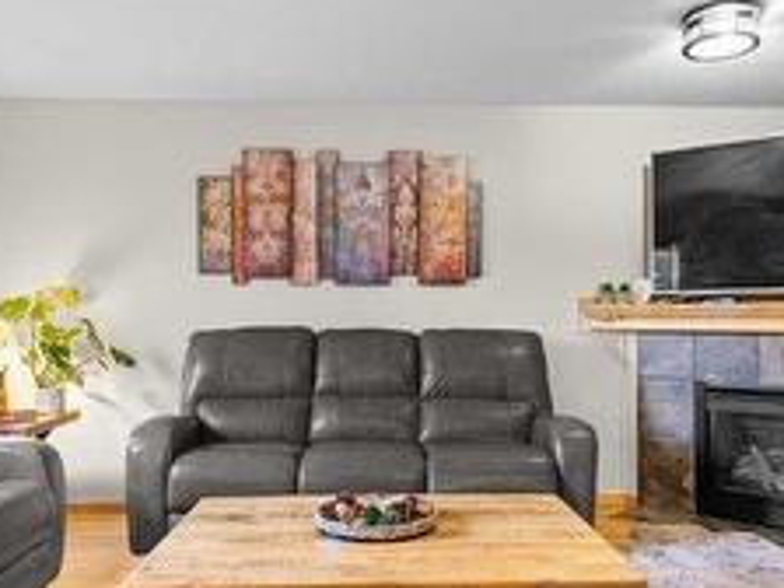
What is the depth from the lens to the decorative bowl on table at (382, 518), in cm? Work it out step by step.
Edges: (312, 519), (437, 517)
Real size across the view: about 34.3 cm
Apparent size = sqrt((437 - 312)^2 + (519 - 517)^2) = 125 px
Focal length: about 740 px
Distance from the camera = focal length * real size / apparent size = 740 * 34.3 / 125 = 203.1 cm
